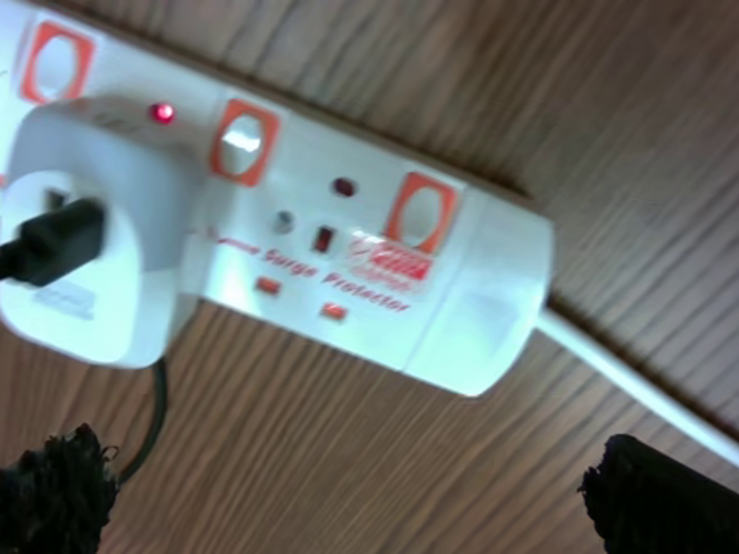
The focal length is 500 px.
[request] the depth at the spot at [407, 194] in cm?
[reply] 14.0 cm
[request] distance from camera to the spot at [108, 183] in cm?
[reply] 10.9 cm
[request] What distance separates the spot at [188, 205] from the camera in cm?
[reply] 12.0 cm
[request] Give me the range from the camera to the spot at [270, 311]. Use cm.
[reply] 15.9 cm
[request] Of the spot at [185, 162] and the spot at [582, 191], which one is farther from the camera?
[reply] the spot at [582, 191]
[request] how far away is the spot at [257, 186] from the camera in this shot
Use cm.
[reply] 14.0 cm
